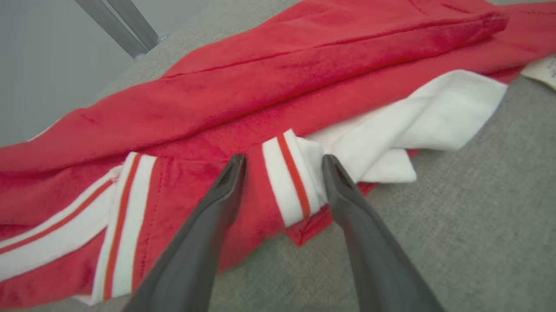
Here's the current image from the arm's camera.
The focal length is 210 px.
3D dist point [316, 53] to point [266, 251]: 10.7 centimetres
range to the white-and-red striped cuff located at [289, 181]: 9.0 centimetres
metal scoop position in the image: not visible
distance camera to point [77, 89]: 42.1 centimetres
